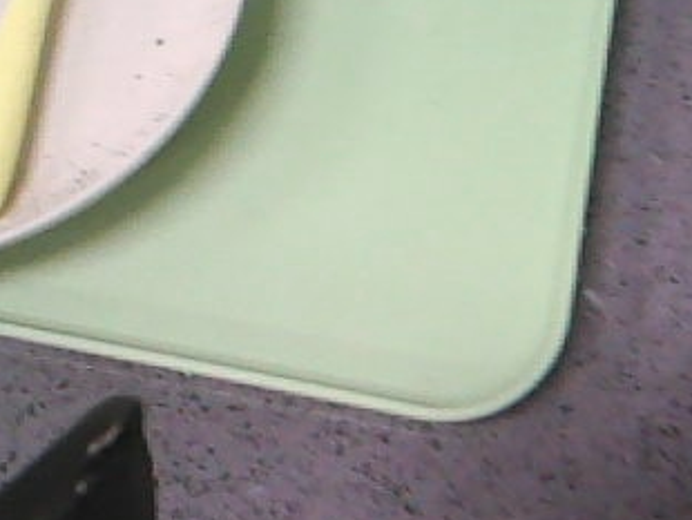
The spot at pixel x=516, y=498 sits 295 mm from the camera.
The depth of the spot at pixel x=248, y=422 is 311 mm.
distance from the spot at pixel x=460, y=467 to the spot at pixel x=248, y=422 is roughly 60 mm
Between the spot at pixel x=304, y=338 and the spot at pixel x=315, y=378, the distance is 13 mm.
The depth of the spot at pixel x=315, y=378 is 308 mm.
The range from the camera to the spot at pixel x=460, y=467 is 300 mm.
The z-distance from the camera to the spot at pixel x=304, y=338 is 315 mm.
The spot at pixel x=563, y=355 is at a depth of 308 mm.
